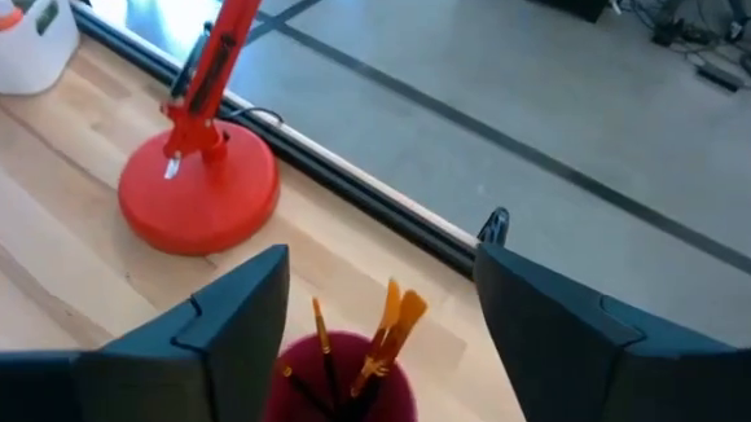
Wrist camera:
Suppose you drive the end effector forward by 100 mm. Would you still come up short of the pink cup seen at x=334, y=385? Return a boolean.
false

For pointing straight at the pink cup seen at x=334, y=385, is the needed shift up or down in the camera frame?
down

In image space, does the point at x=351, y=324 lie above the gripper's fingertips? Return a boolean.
false

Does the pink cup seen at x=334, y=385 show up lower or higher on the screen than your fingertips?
lower

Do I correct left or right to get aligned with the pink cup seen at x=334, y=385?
left

